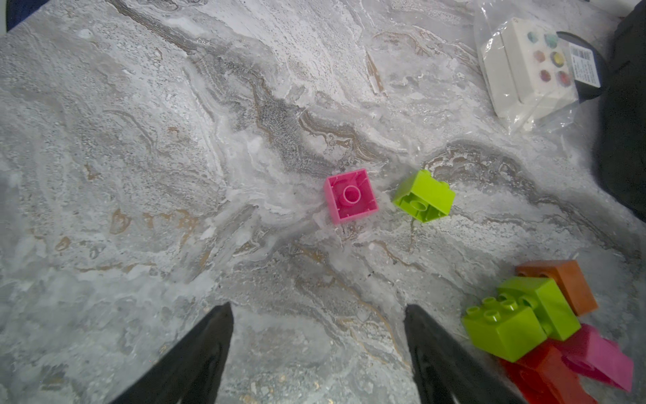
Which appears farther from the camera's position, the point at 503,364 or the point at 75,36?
the point at 75,36

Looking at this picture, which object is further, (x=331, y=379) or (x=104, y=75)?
(x=104, y=75)

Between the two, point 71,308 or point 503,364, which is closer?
point 71,308

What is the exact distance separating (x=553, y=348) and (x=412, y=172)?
14.4 cm

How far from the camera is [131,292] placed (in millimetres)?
149

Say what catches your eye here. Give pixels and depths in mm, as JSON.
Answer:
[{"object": "pink brick", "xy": [351, 196], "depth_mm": 174}, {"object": "lime brick", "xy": [424, 196], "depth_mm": 164}]

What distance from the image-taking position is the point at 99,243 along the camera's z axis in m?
0.154

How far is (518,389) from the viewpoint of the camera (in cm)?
16.7

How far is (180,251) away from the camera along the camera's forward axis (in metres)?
0.160

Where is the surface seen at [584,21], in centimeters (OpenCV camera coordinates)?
(37.8, -22.5, 31.9)

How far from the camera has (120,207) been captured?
162 millimetres

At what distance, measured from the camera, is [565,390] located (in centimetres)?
14.0

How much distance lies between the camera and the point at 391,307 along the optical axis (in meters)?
0.169

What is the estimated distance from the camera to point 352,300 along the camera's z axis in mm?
166

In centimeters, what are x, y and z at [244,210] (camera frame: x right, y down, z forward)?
(-5.7, 1.4, 17.4)

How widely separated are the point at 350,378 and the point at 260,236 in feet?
0.359

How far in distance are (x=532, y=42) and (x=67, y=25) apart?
0.431 meters

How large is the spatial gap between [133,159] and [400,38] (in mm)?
282
